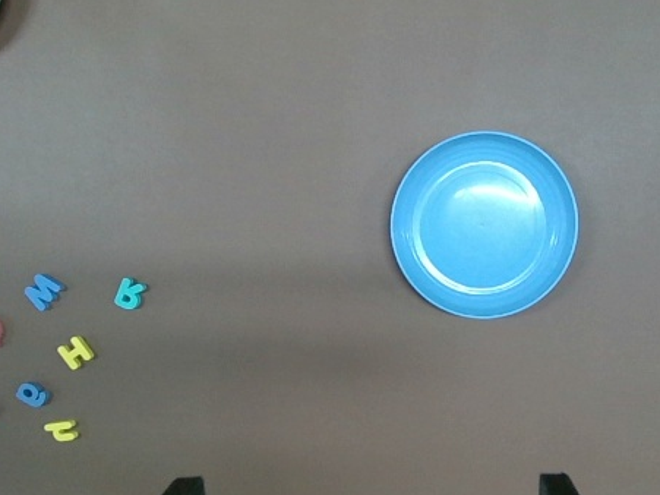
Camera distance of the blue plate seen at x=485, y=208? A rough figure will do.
It's about 61 cm away.

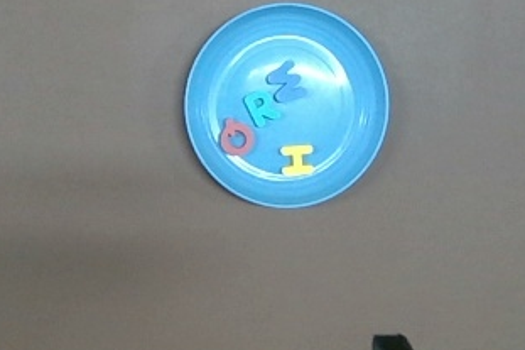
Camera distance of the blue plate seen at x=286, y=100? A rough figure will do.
It's about 65 cm away.

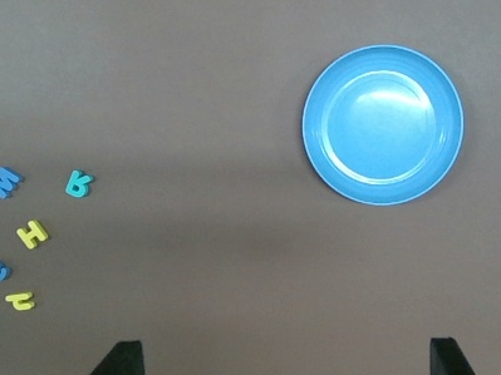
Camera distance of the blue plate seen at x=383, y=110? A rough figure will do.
It's about 61 cm away.

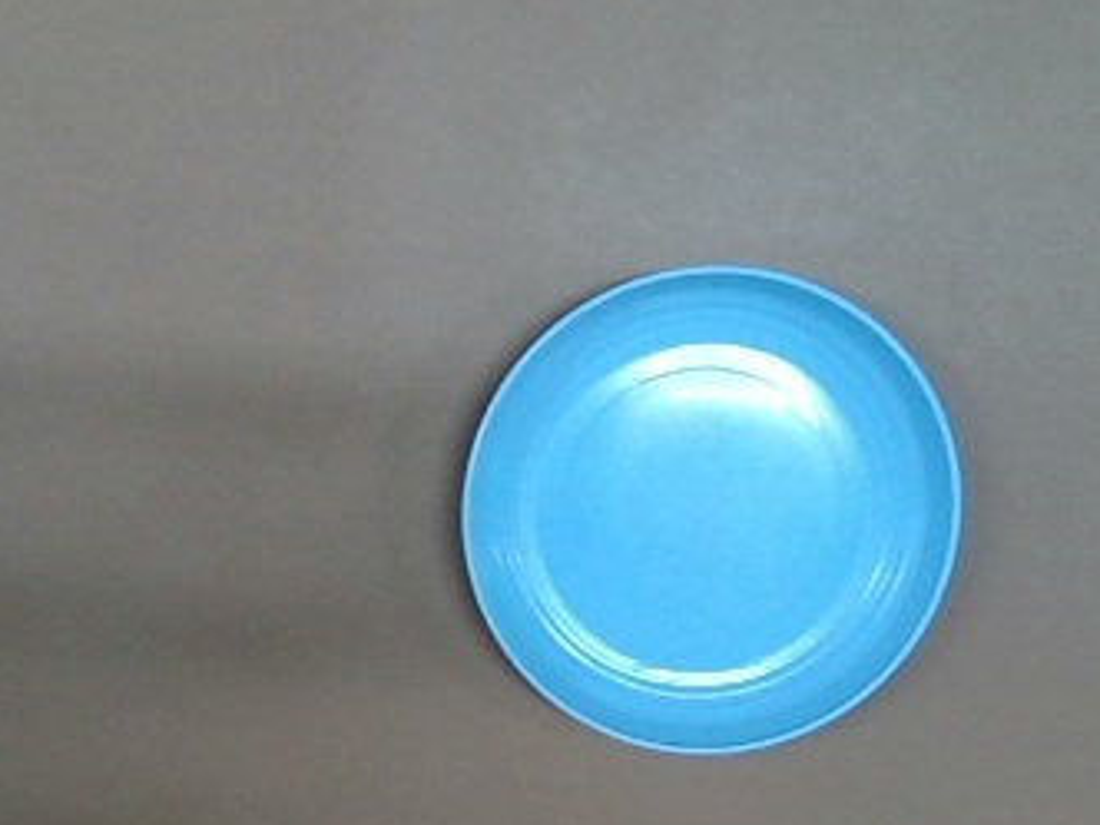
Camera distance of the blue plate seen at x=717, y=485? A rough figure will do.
It's about 53 cm away.

